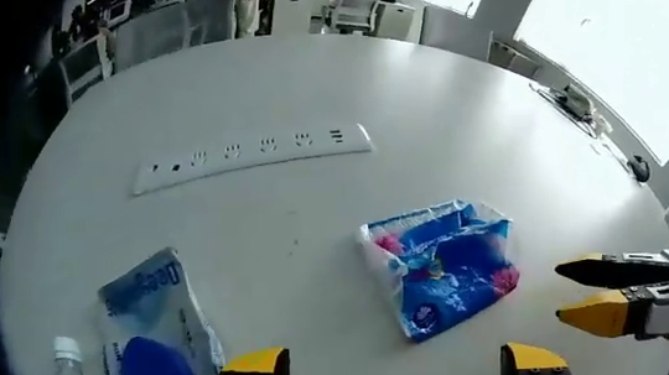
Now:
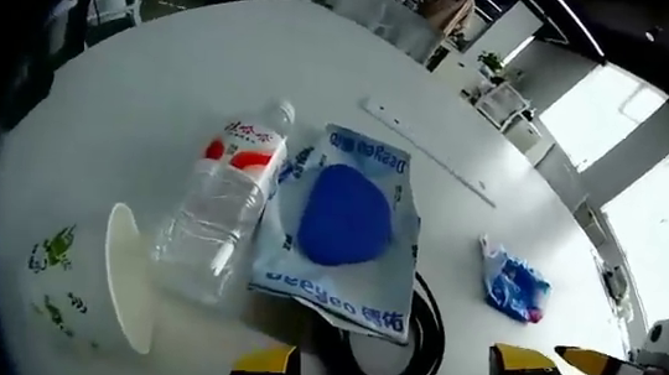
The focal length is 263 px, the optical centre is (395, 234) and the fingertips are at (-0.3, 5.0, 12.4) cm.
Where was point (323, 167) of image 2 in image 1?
[122, 357]
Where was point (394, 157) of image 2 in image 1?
[160, 271]
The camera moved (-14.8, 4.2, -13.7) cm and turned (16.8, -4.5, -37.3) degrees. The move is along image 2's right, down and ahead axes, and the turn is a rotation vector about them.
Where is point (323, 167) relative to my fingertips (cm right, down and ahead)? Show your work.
Same point in image 1: (122, 357)
Lens distortion: too large to triangulate
Estimated depth: about 23.3 cm
Right of the camera: about -6.7 cm
Down from the camera: about -6.3 cm
From the fingertips = (right, down, depth) - fingertips = (-6.7, -6.3, 23.3) - (-0.3, 5.0, 12.4) = (-6.4, -11.3, 10.9) cm
Between the fingers? no
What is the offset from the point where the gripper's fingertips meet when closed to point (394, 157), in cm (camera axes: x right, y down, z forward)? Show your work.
Same point in image 1: (160, 271)
Lens distortion: too large to triangulate
Estimated depth: about 27.8 cm
Right of the camera: about -0.1 cm
Down from the camera: about -8.4 cm
From the fingertips = (right, down, depth) - fingertips = (-0.1, -8.4, 27.8) - (-0.3, 5.0, 12.4) = (0.2, -13.4, 15.4) cm
Between the fingers? no
